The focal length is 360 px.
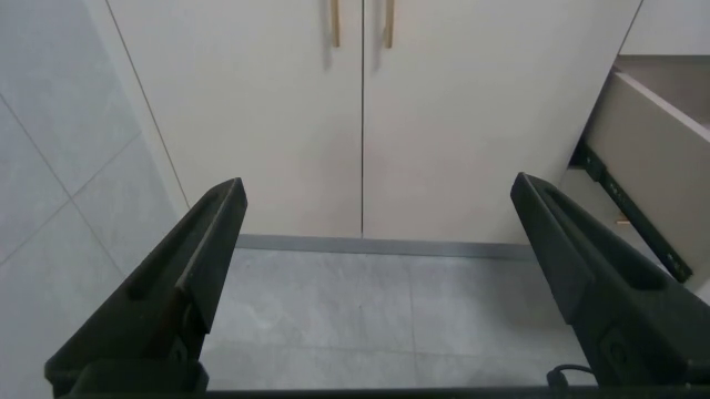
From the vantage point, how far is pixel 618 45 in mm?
573

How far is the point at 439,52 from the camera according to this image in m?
0.594

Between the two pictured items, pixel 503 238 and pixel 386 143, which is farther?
pixel 503 238

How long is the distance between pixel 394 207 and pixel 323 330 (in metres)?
0.331

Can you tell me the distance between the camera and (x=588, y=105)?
25.20 inches

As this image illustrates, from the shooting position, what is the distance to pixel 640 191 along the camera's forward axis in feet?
1.797

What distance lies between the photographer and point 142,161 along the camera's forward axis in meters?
0.725

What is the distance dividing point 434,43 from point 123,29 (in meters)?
0.511

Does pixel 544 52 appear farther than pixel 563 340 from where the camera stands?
No

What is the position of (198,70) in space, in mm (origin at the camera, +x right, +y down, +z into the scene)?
(-270, -235, 632)

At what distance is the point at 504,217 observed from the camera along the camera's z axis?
32.89 inches

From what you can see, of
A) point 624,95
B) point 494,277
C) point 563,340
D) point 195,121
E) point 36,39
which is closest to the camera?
point 36,39

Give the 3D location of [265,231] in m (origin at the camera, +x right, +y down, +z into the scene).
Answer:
(-0.214, 0.067, 0.898)

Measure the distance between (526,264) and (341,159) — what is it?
1.972ft

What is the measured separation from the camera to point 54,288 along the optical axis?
53.5cm

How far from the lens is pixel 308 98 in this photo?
66.1cm

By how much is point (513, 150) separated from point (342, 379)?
1.927 feet

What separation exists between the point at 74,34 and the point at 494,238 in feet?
2.994

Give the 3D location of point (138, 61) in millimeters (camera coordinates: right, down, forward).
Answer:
(-373, -249, 626)

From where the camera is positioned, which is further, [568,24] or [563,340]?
[563,340]

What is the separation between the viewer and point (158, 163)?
767 mm

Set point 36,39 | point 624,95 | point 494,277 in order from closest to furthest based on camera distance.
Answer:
point 36,39 < point 624,95 < point 494,277

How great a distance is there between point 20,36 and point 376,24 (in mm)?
488
